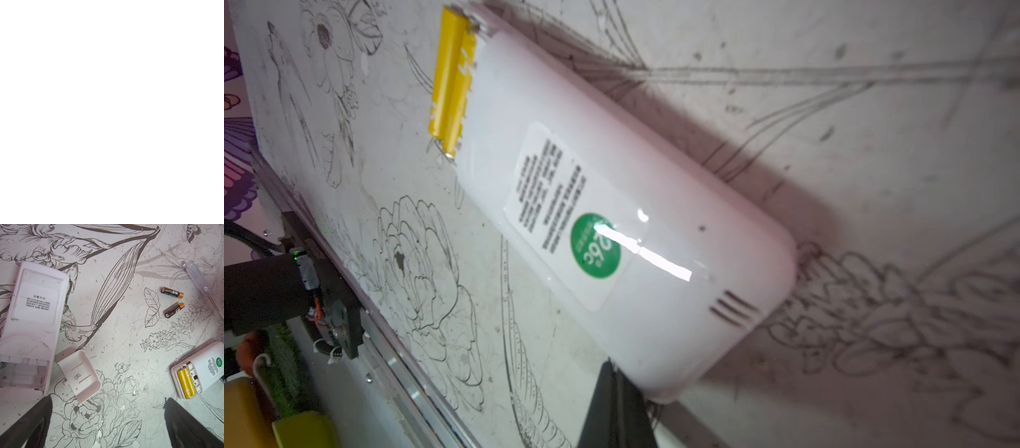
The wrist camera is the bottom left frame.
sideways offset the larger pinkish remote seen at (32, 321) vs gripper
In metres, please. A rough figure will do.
left by 0.08 m
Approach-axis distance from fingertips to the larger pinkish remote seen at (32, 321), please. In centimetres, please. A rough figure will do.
7 cm
